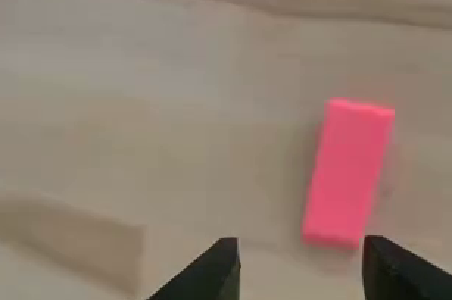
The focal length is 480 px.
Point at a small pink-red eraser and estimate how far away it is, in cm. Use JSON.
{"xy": [349, 193], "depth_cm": 15.2}
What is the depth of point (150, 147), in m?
0.17
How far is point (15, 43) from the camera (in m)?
0.17
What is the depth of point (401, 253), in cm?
9.5
